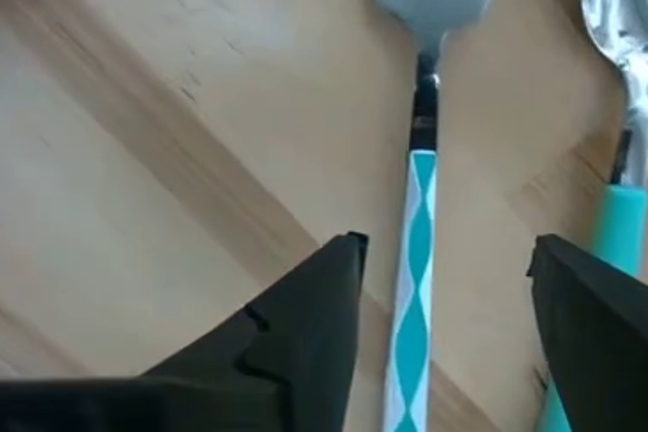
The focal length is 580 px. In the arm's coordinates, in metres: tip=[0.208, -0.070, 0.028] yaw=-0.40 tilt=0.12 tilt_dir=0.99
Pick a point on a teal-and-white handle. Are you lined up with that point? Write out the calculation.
Teal-and-white handle: pixel (424, 170)
Where the gripper would land: (443, 203)
Gap right in the image ≈ -0.005 m
Gap up in the image ≈ 0.010 m
Image right, in the arm's axes = (cos(yaw), sin(yaw)) = (cos(-0.40), sin(-0.40)) = (0.921, -0.389)
Image up, in the arm's axes = (-sin(yaw), cos(yaw)) = (0.389, 0.921)
Move = gap right × image right + gap up × image up = -0.005 × (0.921, -0.389) + 0.010 × (0.389, 0.921) = (-0.001, 0.011) m
Goal = tip + move = (0.208, -0.070) + (-0.001, 0.011) = (0.207, -0.059) m
Length of the move = √((-0.001)² + 0.011²) = 0.011 m
Lined up (within 0.02 m)? 0.011 < 0.02, so yes
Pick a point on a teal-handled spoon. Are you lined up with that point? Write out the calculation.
Teal-handled spoon: pixel (647, 64)
Where the gripper would land: (443, 203)
Gap right in the image ≈ 0.048 m
Gap up in the image ≈ 0.035 m
Image right, in the arm's axes = (cos(yaw), sin(yaw)) = (cos(-0.40), sin(-0.40)) = (0.921, -0.389)
Image up, in the arm's axes = (-sin(yaw), cos(yaw)) = (0.389, 0.921)
Move = gap right × image right + gap up × image up = 0.048 × (0.921, -0.389) + 0.035 × (0.389, 0.921) = (0.058, 0.014) m
Goal = tip + move = (0.208, -0.070) + (0.058, 0.014) = (0.266, -0.056) m
Length of the move = √(0.058² + 0.014²) = 0.060 m
Lined up (within 0.02 m)? 0.060 ≥ 0.02, so no
